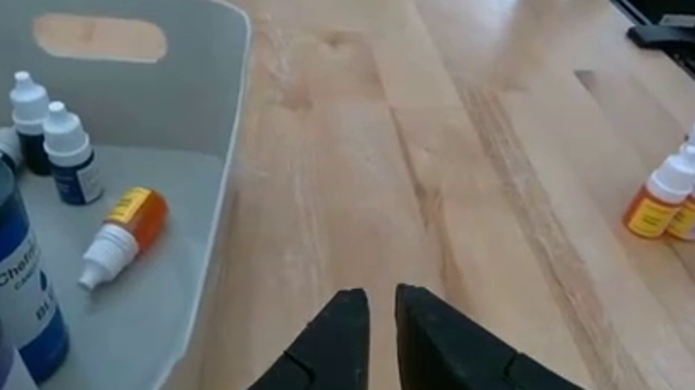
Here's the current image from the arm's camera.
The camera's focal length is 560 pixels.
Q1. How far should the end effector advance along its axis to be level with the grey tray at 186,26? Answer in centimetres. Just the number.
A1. 15.9

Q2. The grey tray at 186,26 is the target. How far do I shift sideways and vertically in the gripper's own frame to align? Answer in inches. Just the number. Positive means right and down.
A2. [-2.8, -1.8]

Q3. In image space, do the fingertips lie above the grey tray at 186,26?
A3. no

